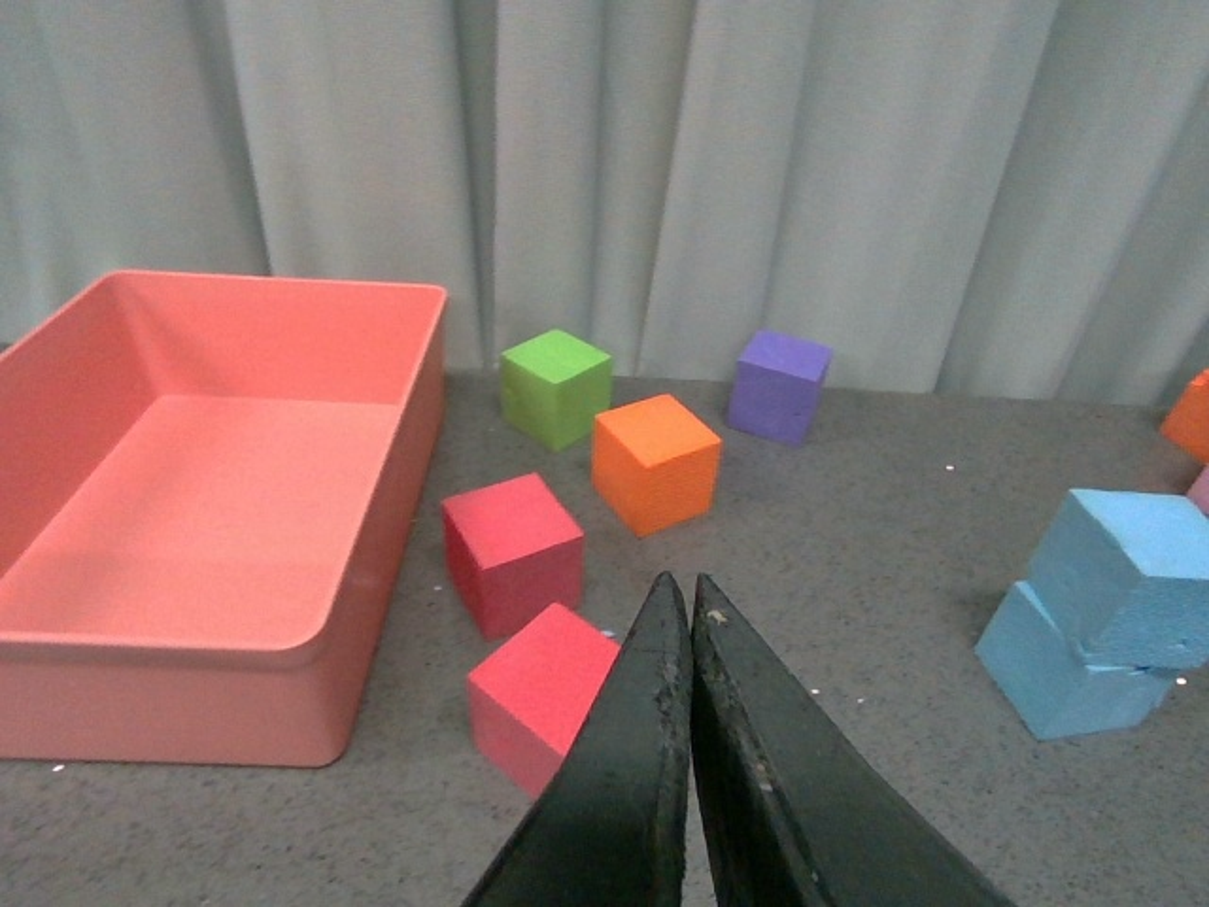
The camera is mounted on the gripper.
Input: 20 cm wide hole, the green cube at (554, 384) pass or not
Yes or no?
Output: Yes.
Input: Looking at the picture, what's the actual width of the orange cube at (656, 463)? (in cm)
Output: Maybe 9.1 cm.
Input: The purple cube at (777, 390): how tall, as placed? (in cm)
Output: It's 6.6 cm tall.
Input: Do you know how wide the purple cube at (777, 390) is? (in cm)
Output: Around 6.4 cm, I'd say.
